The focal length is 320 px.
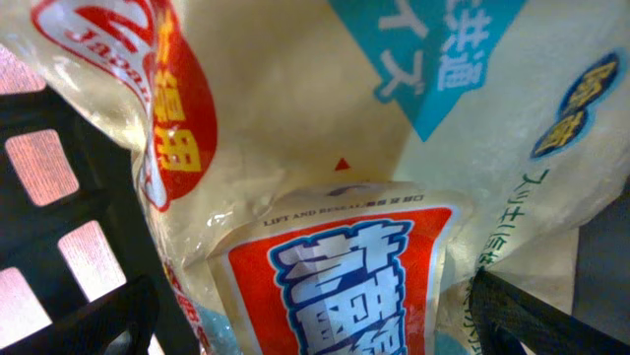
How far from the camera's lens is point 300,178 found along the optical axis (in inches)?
2.57

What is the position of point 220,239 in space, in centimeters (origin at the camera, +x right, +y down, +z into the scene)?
(-2.0, 1.3, 6.7)

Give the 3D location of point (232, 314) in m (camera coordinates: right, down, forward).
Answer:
(-0.019, 0.032, 0.074)

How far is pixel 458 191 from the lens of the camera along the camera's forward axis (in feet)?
0.24

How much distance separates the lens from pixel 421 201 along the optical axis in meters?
0.07

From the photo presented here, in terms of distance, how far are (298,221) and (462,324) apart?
6.5 cm

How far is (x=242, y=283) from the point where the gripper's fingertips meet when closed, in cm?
3.0

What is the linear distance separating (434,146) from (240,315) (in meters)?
0.06

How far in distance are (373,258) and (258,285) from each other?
27mm

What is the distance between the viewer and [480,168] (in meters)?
0.07

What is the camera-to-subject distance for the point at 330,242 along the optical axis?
0.228 ft

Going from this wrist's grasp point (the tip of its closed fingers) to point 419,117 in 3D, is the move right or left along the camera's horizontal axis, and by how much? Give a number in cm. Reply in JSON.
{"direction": "right", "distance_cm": 2.1}

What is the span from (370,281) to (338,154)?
3.3cm

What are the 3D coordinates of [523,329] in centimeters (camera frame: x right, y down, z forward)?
(4.7, 3.4, 7.1)

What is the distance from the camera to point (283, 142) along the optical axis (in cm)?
6.1

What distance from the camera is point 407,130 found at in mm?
64

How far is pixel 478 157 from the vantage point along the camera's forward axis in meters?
0.07

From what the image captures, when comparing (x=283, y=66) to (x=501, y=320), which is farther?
(x=501, y=320)

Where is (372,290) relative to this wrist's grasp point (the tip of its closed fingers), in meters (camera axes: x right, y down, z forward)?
(0.015, -0.006, -0.018)

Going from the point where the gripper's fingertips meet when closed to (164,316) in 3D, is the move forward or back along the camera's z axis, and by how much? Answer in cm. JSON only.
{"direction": "forward", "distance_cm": 1.7}

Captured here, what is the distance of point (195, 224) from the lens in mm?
67
